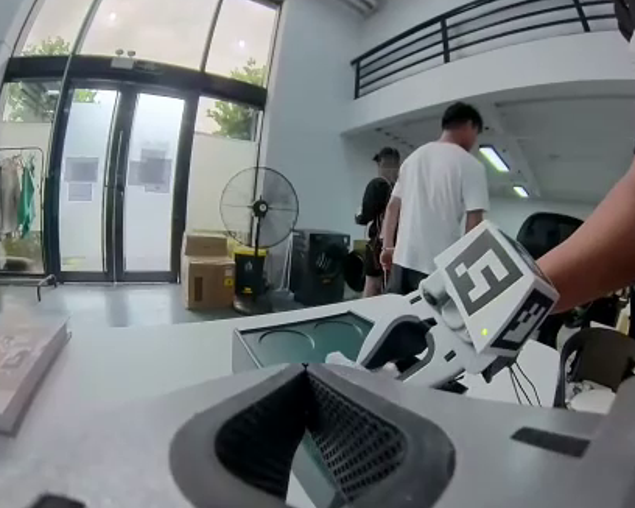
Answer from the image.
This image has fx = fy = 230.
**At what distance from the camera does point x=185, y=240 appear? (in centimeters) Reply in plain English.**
Point x=185, y=240 has a depth from the camera of 241 cm.

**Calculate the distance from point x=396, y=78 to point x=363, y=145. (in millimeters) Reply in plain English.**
As the crow flies, point x=396, y=78 to point x=363, y=145 is 1232 mm.

